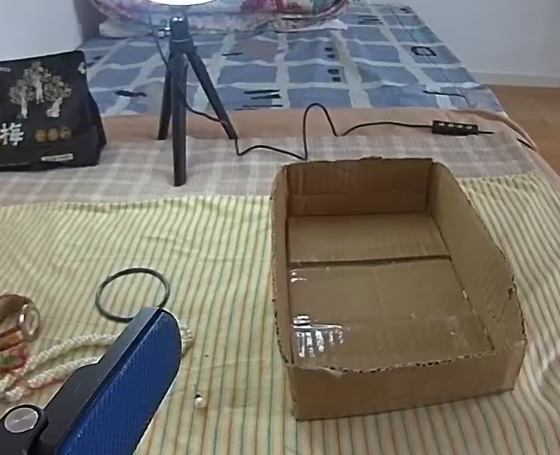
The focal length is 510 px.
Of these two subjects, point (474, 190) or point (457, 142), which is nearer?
point (474, 190)

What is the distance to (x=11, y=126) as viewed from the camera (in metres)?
0.63

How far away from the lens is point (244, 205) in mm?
559

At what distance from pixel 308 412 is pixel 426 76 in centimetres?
84.2

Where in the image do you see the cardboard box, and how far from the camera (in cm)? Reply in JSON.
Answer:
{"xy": [314, 391], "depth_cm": 31.2}

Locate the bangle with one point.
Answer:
(133, 294)

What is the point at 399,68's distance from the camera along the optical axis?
102.6 cm

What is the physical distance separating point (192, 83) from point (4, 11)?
461 millimetres

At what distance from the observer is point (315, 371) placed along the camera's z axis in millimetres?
299

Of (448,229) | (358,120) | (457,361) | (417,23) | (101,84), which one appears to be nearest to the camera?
(457,361)

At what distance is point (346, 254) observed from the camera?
0.48m

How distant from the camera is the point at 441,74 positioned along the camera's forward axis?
3.282 feet

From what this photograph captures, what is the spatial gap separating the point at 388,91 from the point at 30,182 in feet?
2.08

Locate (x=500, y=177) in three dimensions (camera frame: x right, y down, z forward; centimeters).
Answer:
(26.8, -5.9, 57.8)

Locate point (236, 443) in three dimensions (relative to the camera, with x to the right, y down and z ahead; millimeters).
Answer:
(-35, 147, 327)

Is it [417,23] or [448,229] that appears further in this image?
[417,23]

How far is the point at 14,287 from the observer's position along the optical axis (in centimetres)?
45.6

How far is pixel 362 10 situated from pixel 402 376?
1485mm

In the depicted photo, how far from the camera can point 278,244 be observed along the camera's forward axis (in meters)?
0.42
